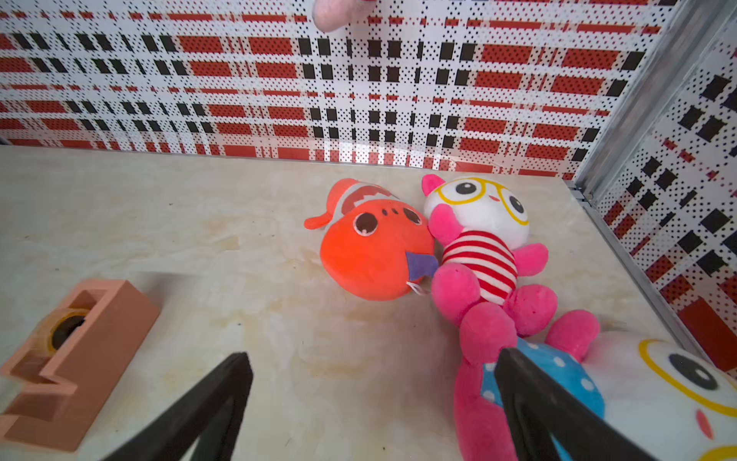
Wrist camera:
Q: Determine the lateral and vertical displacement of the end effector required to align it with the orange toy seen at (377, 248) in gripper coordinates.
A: Shift 4 mm right and 33 mm down.
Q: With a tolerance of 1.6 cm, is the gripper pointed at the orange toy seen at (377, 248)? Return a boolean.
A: false
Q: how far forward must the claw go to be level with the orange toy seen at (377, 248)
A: 138 mm more.
